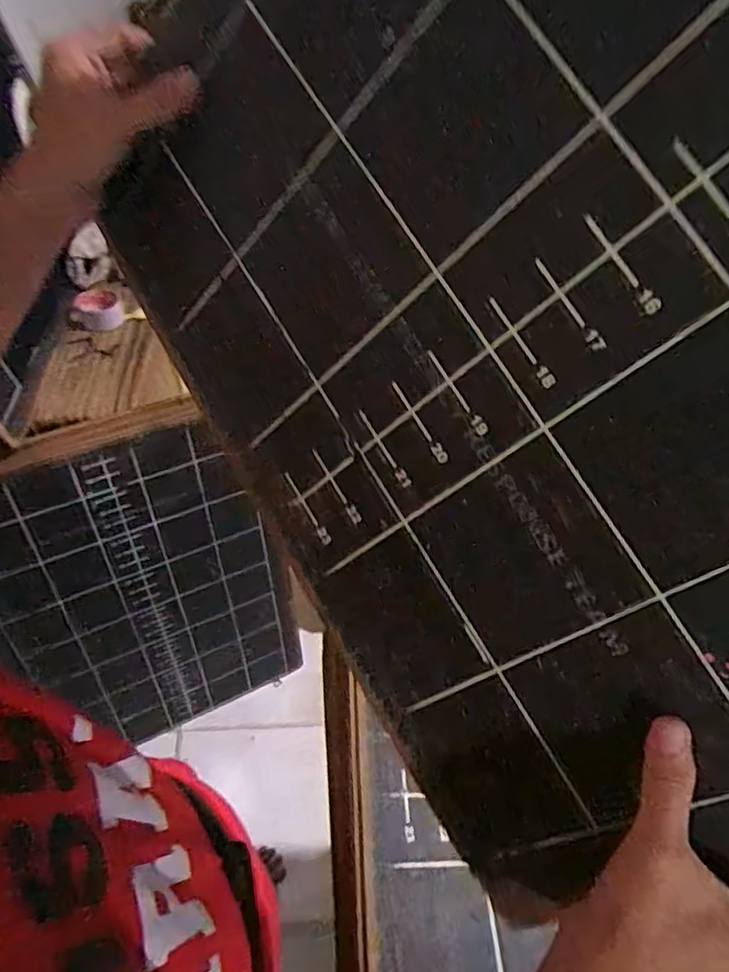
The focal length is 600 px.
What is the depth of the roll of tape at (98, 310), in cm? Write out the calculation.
Endpoints: (70, 313), (125, 314)
True span ≈ 10.8 cm
Span in the image = sqrt((125 - 70)^2 + (314 - 313)^2) = 55 px
Depth = focal length * true span / span in the image = 600 * 10.8 / 55 = 117.8 cm
